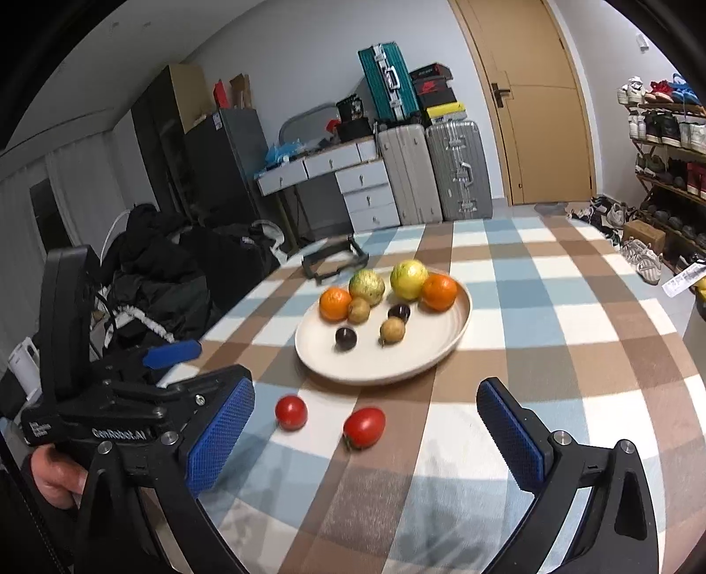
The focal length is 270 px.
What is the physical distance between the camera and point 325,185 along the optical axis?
223.6 centimetres

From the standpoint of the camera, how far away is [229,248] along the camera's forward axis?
804mm

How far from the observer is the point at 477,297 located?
312 millimetres

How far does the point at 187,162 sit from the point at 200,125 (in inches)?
22.02

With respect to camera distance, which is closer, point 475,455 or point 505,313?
point 475,455

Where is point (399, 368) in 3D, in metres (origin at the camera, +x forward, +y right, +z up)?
(0.248, 0.032, -0.059)

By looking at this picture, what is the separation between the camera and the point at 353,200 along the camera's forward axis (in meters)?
1.81

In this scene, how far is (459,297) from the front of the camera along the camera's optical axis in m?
0.29

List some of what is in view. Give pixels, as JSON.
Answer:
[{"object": "cream plate", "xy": [424, 358]}]

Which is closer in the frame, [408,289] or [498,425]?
[498,425]

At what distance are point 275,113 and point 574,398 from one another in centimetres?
275.8

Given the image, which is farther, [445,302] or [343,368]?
[445,302]

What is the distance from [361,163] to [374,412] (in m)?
1.79

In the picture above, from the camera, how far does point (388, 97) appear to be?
1.36 m

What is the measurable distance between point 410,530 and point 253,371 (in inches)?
10.01

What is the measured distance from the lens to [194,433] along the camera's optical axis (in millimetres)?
64

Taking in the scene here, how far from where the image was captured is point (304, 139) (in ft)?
6.56

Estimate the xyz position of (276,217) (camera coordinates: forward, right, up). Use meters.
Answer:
(2.173, -0.778, 0.761)
